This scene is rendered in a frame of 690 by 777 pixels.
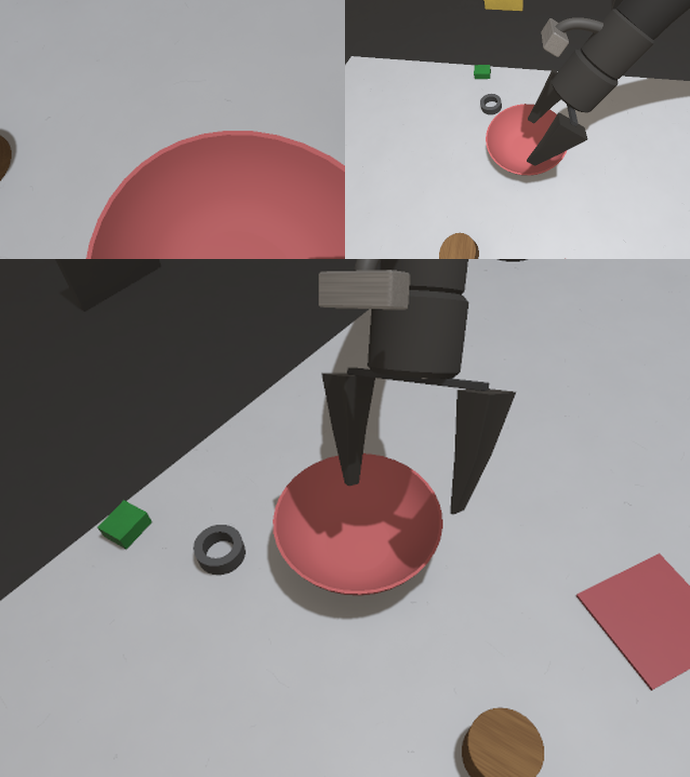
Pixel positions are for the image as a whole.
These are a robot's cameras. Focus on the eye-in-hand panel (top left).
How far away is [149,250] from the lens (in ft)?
0.815

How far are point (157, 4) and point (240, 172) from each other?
0.670 ft

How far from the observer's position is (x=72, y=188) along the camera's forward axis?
11.68 inches

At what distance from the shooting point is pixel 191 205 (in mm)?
259

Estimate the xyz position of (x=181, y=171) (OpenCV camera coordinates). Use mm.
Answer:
(5, 27, 250)

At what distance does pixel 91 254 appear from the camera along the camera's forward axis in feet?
0.712

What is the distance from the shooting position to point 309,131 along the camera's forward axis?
0.281 metres

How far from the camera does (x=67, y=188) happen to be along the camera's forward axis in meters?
0.298

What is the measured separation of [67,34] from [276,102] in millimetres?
222

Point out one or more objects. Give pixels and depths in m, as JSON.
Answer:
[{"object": "bowl", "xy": [230, 221], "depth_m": 0.258}]

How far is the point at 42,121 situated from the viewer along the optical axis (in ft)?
1.097

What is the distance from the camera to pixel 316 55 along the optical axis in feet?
1.012

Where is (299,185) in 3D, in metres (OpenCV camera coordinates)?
(0.074, 0.033, 0.238)
